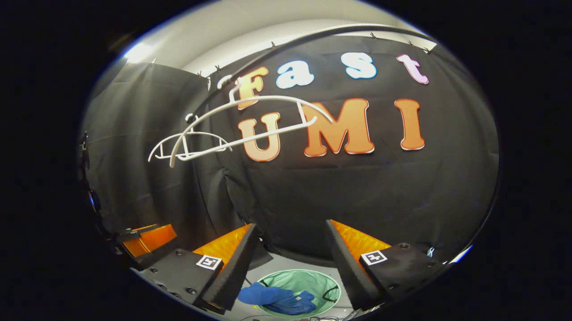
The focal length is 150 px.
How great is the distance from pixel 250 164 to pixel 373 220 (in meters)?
0.831

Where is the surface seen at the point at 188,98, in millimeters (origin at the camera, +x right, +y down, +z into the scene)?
(-750, -562, 779)

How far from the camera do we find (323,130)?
26.24 inches

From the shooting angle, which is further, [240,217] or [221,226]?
[240,217]

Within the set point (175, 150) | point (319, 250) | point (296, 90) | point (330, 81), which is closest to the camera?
point (175, 150)

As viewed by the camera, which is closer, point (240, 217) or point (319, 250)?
point (319, 250)

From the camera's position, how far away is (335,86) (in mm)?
599

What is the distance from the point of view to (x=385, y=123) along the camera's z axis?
0.531m

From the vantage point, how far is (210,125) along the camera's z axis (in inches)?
38.78

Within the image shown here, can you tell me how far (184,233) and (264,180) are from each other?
0.705 metres

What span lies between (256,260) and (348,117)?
1.285 metres

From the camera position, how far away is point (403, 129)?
1.624ft

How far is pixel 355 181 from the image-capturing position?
0.635 meters

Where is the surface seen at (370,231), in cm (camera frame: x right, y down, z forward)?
(47.2, 43.5, 61.9)

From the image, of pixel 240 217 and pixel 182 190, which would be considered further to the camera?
pixel 240 217

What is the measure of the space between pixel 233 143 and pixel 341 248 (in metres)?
0.273

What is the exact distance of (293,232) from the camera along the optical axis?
0.832 meters

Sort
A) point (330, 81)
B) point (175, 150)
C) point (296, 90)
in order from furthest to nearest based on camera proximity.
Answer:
point (296, 90), point (330, 81), point (175, 150)

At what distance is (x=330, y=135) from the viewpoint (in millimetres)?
655

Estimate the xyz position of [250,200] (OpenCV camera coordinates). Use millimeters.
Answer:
(-255, 292, 949)

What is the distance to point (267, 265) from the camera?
0.868 m

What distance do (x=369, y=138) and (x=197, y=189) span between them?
1064 mm

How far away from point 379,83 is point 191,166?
1.237 meters
